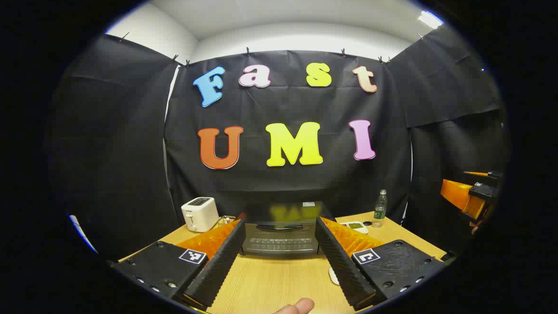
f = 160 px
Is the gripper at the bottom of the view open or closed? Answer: It is open
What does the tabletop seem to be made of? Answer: Light-colored wood
What is the depth value of the point at x=275, y=258 (mm)? Answer: ~429 mm.
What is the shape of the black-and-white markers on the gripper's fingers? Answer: Square
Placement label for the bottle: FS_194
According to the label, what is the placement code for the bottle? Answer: The placement code for the bottle is FS_194.
